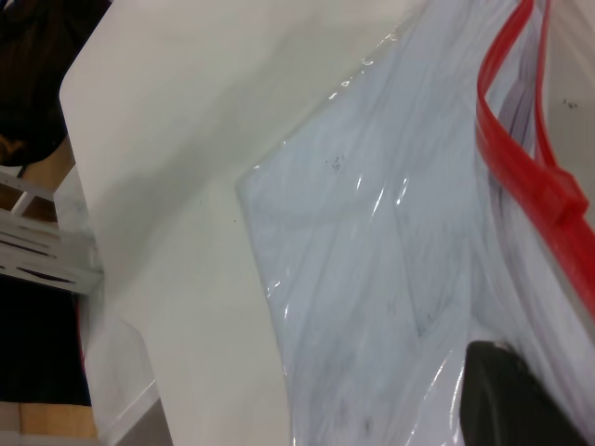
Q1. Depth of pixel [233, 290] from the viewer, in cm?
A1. 37.8 cm.

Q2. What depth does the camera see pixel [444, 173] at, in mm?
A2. That's 313 mm.

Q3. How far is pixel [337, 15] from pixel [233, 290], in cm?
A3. I'd say 19.9 cm.

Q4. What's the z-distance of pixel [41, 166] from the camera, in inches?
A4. 50.5 in from the camera.

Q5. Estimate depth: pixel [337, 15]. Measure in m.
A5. Depth: 0.385 m.

